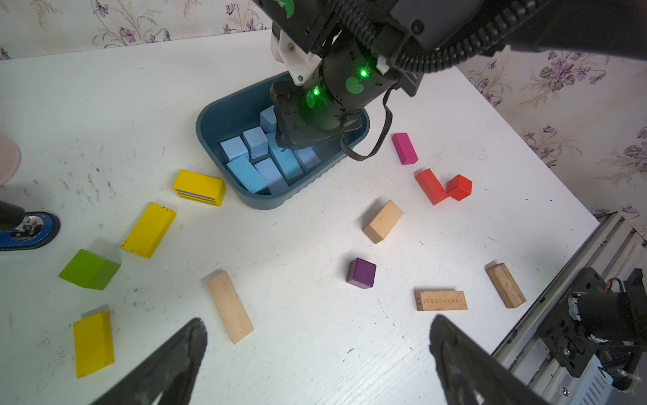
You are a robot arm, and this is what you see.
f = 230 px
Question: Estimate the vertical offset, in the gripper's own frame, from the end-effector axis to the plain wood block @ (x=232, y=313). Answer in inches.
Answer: Shift 5.6 in down.

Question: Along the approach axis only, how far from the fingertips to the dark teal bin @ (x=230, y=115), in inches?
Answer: Approximately 11.8 in.

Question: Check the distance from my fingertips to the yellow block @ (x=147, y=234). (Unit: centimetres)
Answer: 28.1 cm from the fingertips.

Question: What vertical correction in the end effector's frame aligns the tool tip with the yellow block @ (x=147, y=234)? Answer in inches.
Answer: It's 2.9 in down in the gripper's frame.

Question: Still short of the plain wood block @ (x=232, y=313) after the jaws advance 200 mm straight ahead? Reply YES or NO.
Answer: NO

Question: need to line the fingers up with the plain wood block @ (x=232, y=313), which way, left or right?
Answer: Left, that's it.

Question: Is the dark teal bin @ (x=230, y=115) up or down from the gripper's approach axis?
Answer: Shift up.

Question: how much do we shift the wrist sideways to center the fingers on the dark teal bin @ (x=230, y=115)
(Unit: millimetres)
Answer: About 136 mm to the left, I think.

